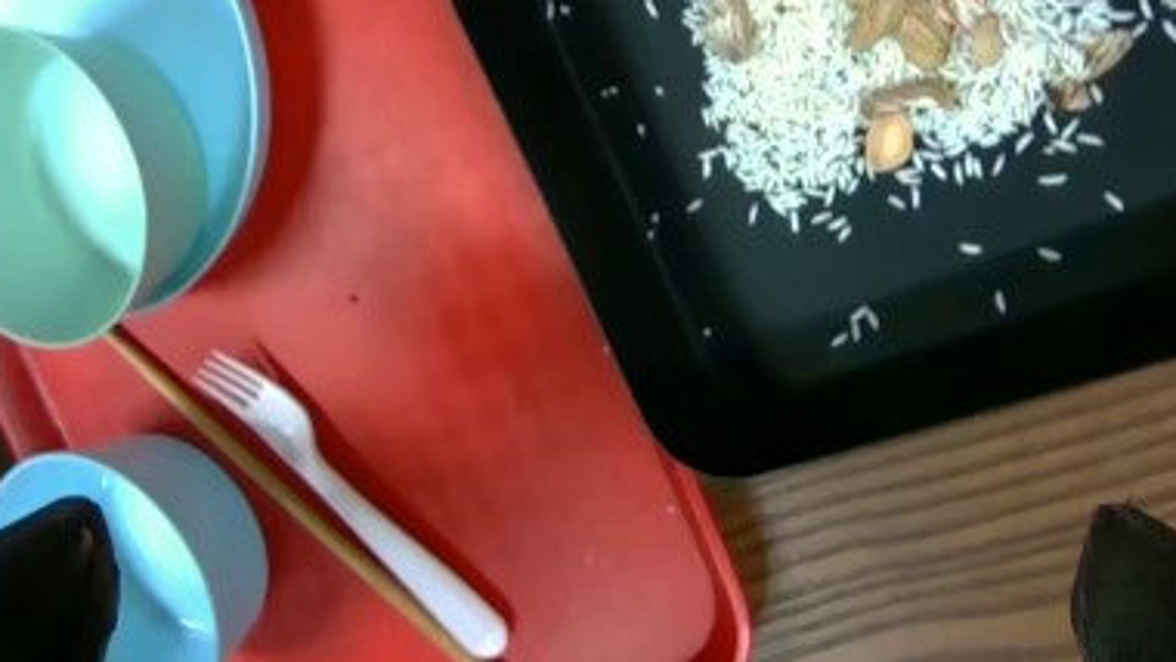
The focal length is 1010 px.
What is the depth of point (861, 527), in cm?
32.5
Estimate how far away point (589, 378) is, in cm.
34.7
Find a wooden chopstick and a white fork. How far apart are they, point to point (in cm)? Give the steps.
Wooden chopstick: at (351, 555), depth ≈ 39.2 cm
White fork: at (236, 385), depth ≈ 39.6 cm
Offset in the image plane ≈ 8.0 cm
Depth offset = 39.6 − 39.2 = 0.4 cm
Distance = √(offset in the image plane² + depth offset²) = √(8.0² + 0.4²) = 8.0 cm
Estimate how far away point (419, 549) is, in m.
0.38
